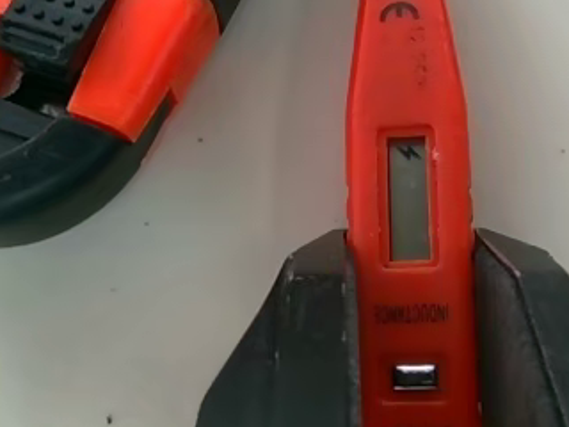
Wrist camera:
the slim orange tester screwdriver at column 402, row 146 distance from lens (inches): 3.6
viewer distance to point column 317, row 395 (inches): 2.5
point column 504, row 150 camera depth (inches): 3.9
est. distance point column 255, row 347 to the slim orange tester screwdriver at column 402, row 146 (inches): 1.4
point column 255, row 347 compared to point column 157, row 40, nearer: point column 255, row 347
estimated depth of point column 349, row 253 (inches): 3.5
